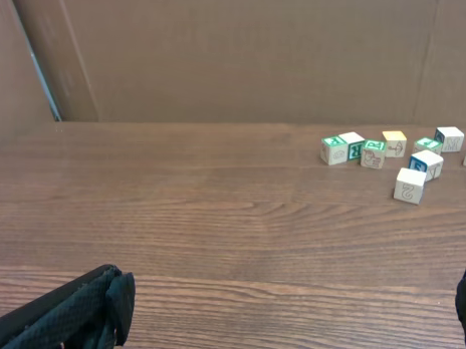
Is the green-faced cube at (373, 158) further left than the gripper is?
No.
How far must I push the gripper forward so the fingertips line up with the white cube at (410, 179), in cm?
Still 27.1 cm.
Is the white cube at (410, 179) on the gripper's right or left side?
From what I can see, right.
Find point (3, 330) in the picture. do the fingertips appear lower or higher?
In the picture, the fingertips appear higher than point (3, 330).
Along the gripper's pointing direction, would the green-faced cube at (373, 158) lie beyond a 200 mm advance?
Yes.
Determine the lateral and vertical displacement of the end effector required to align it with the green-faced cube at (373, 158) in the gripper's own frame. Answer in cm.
The gripper should go 12.8 cm to the right and 11.9 cm down.
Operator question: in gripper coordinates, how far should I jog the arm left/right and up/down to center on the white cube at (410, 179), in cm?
Aligning the claw with the white cube at (410, 179) in the end effector's frame takes 15.1 cm to the right and 10.8 cm down.
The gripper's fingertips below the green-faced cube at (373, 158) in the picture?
Yes.
